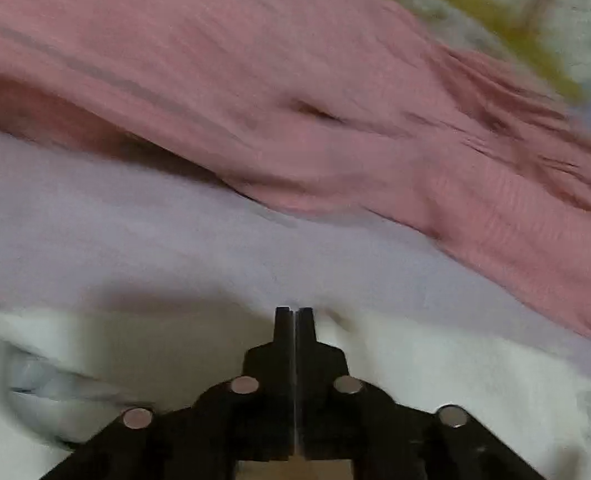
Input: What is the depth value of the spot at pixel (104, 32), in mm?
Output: 169 mm.
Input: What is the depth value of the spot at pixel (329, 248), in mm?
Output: 291 mm.
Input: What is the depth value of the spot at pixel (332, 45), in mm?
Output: 290 mm.
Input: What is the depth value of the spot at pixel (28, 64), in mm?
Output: 154 mm.
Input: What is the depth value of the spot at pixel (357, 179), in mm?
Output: 324 mm.
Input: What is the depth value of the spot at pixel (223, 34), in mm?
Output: 215 mm.
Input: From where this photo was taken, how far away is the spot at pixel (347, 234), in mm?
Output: 316 mm.
